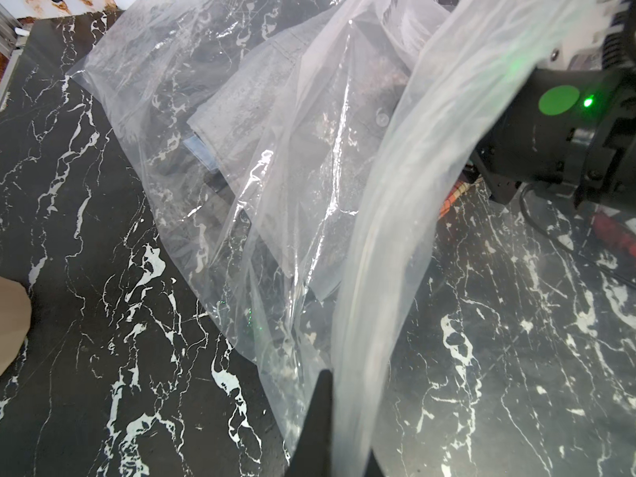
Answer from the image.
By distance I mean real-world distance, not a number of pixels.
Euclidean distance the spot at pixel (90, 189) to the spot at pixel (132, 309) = 15.7 cm
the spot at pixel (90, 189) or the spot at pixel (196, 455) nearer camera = The spot at pixel (196, 455)
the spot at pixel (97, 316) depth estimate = 28.4 cm
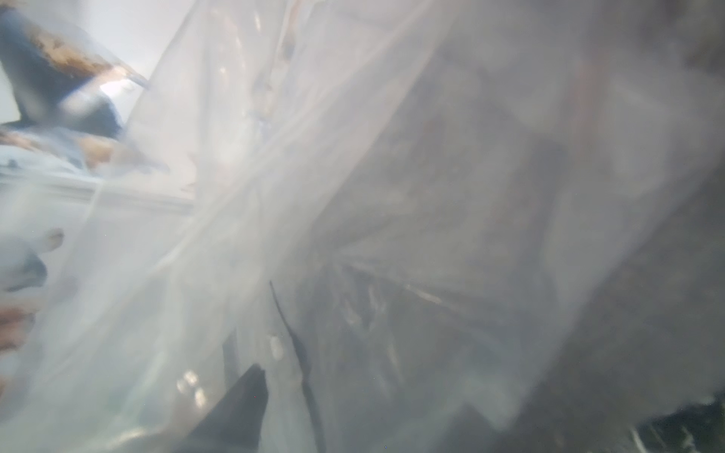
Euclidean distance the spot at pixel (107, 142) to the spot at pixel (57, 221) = 20.4 cm
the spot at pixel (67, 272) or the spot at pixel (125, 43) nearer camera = The spot at pixel (125, 43)
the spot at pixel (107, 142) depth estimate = 48.3 cm
